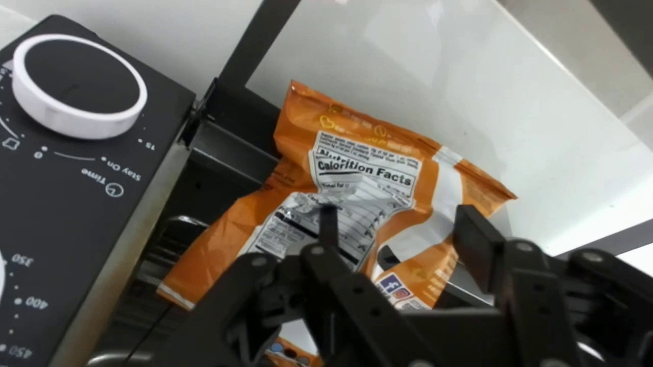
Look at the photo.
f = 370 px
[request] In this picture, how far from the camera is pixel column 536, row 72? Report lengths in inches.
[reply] 6.6 inches.
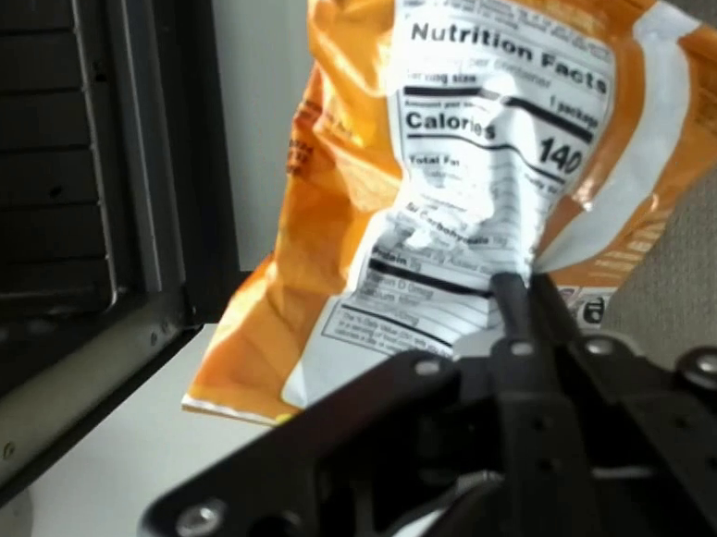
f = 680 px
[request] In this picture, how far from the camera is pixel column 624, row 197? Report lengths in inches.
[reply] 6.1 inches.
